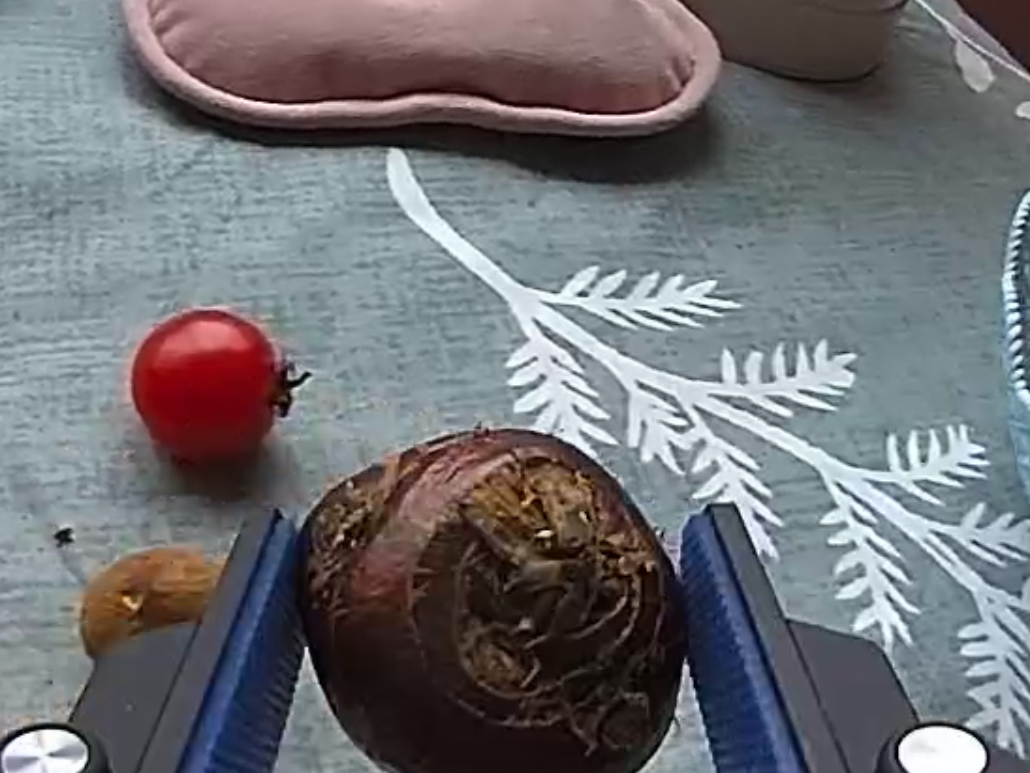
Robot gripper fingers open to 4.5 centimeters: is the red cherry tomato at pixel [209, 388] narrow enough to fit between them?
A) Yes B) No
A

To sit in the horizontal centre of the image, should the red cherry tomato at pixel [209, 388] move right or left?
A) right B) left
A

